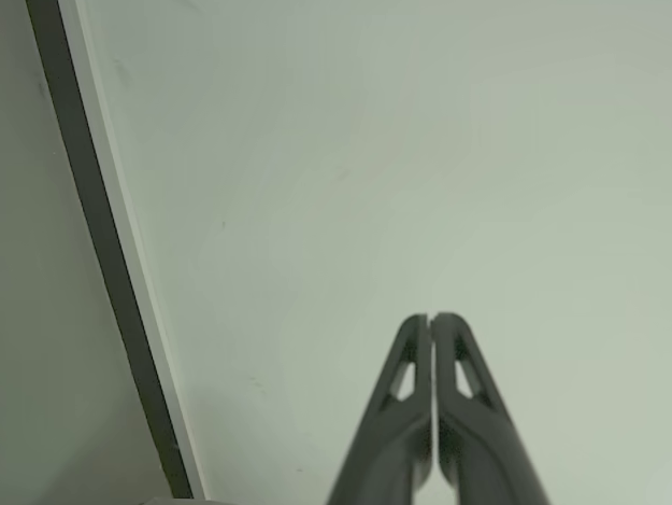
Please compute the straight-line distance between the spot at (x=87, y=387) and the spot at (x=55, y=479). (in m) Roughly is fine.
about 0.13 metres
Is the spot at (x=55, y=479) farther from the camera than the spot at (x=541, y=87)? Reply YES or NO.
YES
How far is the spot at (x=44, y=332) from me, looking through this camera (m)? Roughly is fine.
about 0.72 metres
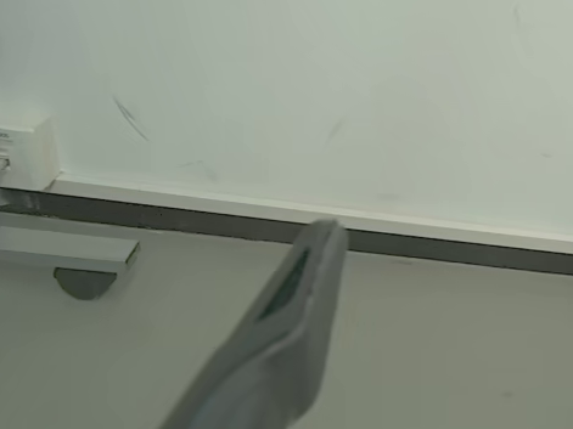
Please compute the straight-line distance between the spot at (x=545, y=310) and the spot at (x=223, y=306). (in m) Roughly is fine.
about 0.43 metres
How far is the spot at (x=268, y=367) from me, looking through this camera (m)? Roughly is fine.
about 0.08 metres
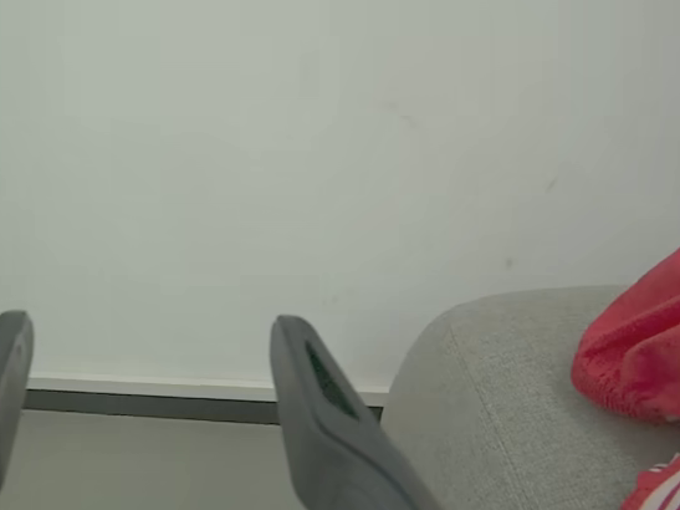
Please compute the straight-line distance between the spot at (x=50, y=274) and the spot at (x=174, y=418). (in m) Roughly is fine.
about 0.28 metres
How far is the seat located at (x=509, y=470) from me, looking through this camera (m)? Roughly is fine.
about 0.37 metres
